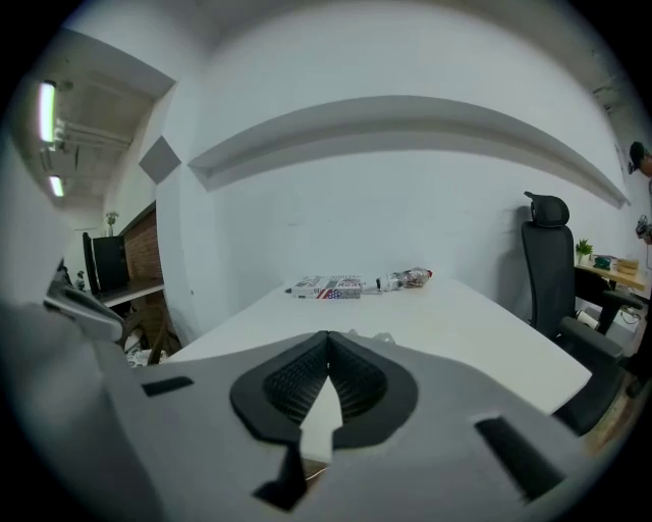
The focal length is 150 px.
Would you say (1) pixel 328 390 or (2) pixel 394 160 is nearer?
(1) pixel 328 390

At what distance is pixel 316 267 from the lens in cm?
71.0

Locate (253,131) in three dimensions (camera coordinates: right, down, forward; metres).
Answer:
(-0.333, -0.576, 0.537)

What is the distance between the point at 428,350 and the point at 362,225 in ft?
1.677

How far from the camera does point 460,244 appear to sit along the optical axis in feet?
1.799

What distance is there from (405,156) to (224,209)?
0.983 metres

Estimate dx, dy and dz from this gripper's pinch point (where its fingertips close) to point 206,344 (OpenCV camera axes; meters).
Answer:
(-0.285, 0.155, 0.180)

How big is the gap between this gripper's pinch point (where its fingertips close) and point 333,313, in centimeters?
34.3

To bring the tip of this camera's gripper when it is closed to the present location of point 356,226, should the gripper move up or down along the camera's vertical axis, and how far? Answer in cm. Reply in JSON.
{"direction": "up", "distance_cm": 18.8}

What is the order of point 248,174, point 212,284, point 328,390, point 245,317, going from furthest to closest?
point 212,284
point 248,174
point 245,317
point 328,390

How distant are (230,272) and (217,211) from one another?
38.4cm

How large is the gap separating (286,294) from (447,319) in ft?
1.825

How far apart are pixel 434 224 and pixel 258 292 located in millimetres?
935

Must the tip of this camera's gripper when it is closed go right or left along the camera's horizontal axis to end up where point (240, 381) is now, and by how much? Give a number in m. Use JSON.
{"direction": "left", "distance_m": 0.028}

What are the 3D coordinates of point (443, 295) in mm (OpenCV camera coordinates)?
(400, 126, 444)

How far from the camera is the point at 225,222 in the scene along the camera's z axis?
79.5 cm

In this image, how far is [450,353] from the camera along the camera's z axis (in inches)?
8.26

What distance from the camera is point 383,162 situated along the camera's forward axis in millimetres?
575

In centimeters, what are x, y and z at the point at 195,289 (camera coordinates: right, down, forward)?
(-75.1, 17.6, 70.9)

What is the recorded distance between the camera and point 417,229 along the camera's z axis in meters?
0.587

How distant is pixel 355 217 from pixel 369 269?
0.767ft

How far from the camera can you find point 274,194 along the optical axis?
2.304 feet

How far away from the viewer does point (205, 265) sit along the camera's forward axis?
0.782 metres

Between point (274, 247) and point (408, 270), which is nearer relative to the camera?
point (408, 270)

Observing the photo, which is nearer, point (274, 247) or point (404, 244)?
point (404, 244)

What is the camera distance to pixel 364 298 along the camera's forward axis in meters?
0.511

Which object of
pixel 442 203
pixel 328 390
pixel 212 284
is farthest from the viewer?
pixel 212 284
